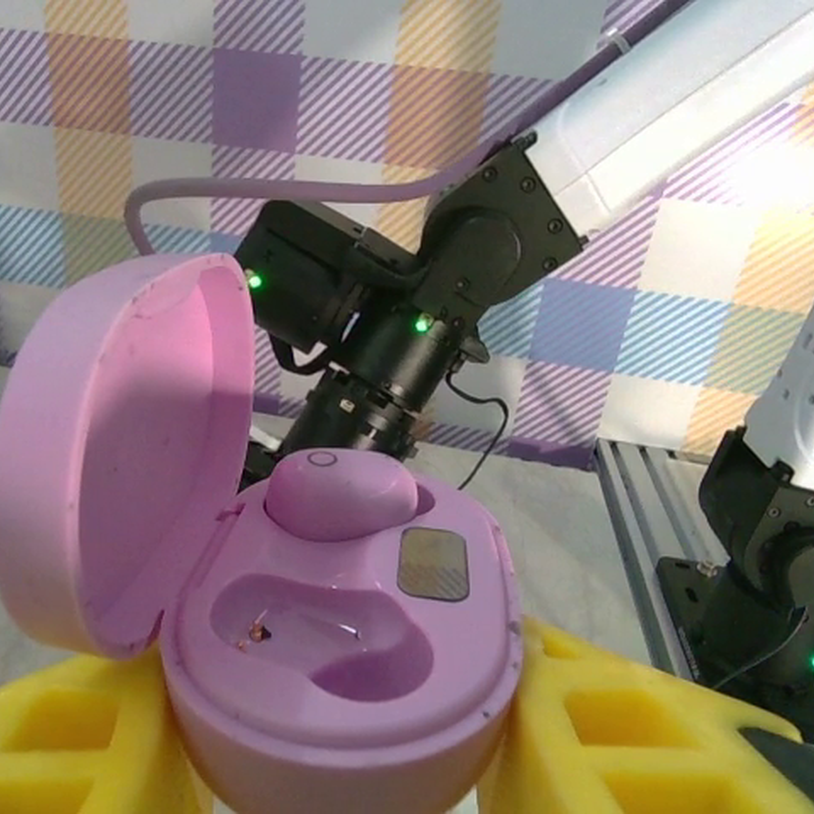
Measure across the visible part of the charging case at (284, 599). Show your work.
Actual size ≈ 5.8 cm
Opposite edges: (25, 342), (470, 784)
Size in the image = √((470 - 25)² + (784 - 342)²) = 627 px
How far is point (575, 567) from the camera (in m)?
0.51
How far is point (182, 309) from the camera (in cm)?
8.9
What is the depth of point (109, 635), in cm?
6.7
